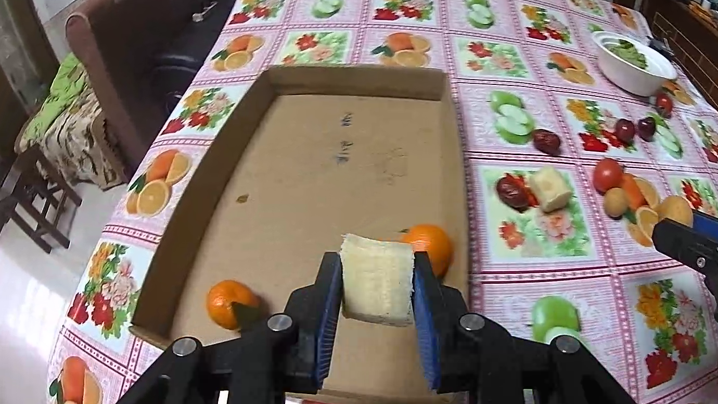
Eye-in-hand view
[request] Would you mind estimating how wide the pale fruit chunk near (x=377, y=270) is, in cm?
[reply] 2.3
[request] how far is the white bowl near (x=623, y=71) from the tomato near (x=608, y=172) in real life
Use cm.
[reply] 20.8
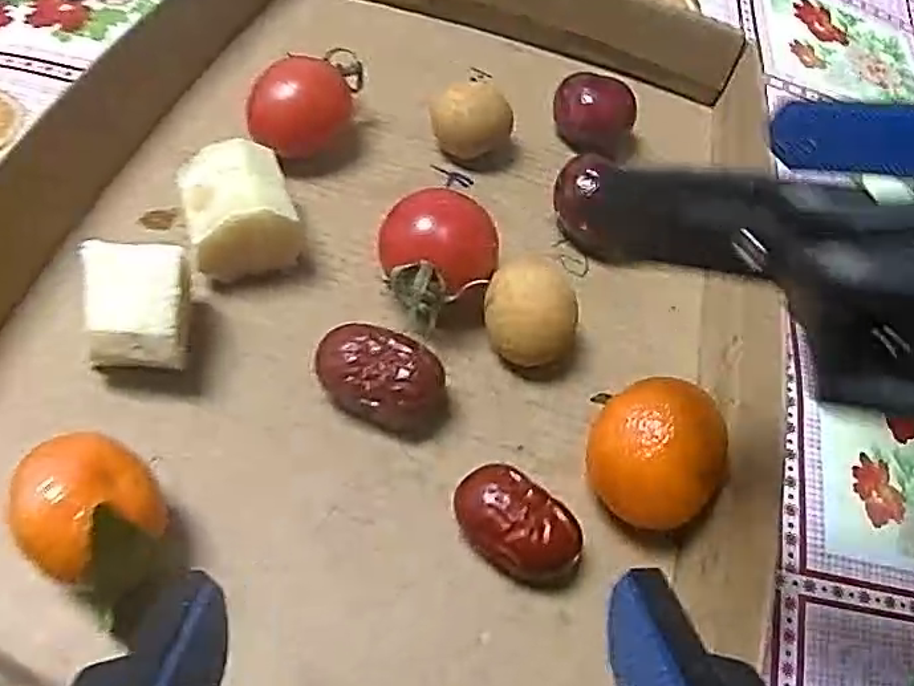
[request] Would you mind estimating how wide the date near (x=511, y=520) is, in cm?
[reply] 2.0
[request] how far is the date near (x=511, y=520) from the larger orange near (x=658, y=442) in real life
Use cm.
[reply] 3.7
